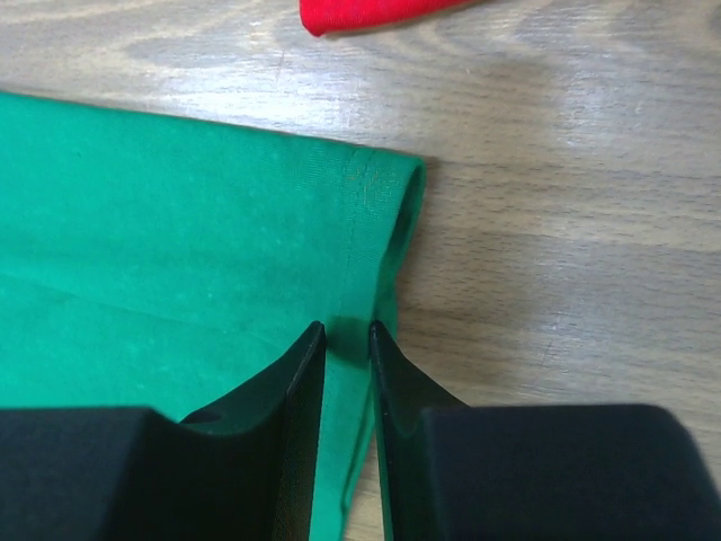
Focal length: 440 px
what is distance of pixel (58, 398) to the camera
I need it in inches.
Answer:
8.2 in.
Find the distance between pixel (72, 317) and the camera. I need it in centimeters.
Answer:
19.2 cm.
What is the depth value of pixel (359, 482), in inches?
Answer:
7.1 in.
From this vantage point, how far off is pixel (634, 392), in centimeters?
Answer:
13.9 cm.
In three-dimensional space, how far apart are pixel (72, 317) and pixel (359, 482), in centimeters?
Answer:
14.3 cm.
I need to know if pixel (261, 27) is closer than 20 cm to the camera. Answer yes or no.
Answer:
Yes.
